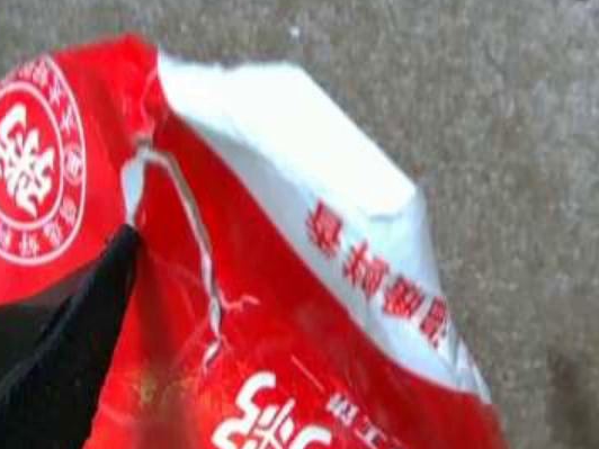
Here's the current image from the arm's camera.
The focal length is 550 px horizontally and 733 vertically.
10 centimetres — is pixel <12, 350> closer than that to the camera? yes
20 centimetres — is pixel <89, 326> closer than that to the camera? yes
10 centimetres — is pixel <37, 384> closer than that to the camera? yes
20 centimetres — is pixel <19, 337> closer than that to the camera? yes
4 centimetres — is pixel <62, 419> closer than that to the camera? no
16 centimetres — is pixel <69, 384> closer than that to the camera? yes
